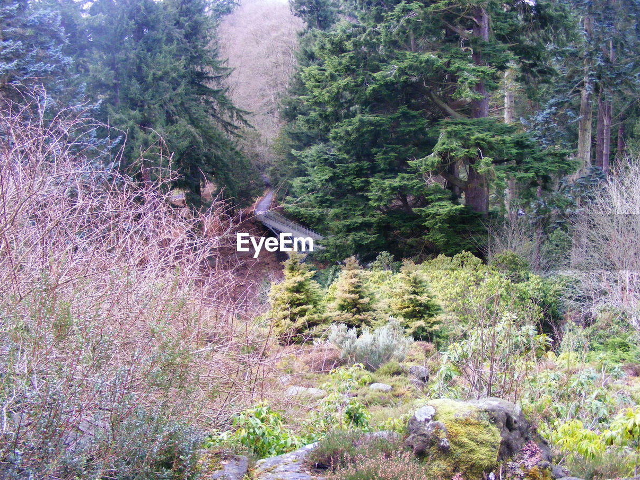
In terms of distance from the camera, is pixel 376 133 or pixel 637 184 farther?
pixel 376 133

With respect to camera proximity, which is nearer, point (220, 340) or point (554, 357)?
point (220, 340)

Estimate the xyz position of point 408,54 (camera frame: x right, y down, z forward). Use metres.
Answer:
(2.54, -5.32, 14.94)

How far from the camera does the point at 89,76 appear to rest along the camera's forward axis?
1909 cm

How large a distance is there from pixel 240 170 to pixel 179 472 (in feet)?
66.3

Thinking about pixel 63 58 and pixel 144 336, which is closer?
pixel 144 336

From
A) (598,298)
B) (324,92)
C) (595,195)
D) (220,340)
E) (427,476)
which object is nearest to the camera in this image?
(427,476)

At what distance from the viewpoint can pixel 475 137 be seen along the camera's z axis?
13820 mm

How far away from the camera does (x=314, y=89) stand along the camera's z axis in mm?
17628

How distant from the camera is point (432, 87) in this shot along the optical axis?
1678 cm

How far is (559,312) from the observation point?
11.3m

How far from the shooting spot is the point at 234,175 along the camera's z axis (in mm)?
22184

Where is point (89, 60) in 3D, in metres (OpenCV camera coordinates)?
(-8.95, -6.98, 20.22)

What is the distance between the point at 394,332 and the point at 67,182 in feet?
18.4

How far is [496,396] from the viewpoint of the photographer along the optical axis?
4.24 metres

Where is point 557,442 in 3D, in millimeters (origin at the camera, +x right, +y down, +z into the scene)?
(1707, 1455, 3740)

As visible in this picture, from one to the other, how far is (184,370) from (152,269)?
132 cm

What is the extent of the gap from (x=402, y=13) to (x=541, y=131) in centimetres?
753

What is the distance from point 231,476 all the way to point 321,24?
25003 millimetres

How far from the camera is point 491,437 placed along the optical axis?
3.25 metres

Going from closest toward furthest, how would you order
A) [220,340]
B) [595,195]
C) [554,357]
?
[220,340]
[554,357]
[595,195]

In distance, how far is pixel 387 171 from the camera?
1682 centimetres

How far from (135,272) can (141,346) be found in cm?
94
